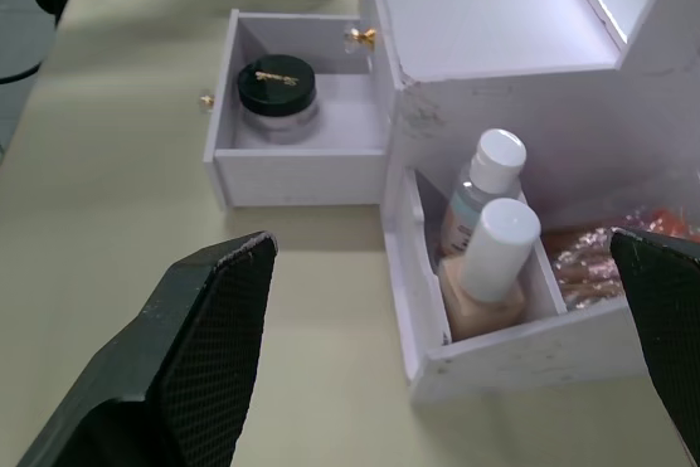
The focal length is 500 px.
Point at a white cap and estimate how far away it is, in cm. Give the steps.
Position in the image: (508, 229)
Opposite edges: (472, 238), (523, 263)
Size in pixels = sqrt((523 - 472)^2 + (263 - 238)^2) = 57 px
Real size ≈ 2.2 cm
Depth = focal length * real size / size in pixels = 500 * 2.2 / 57 = 19.3 cm
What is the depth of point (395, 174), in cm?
28.4
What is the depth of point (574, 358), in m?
0.229
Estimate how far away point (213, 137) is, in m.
0.280
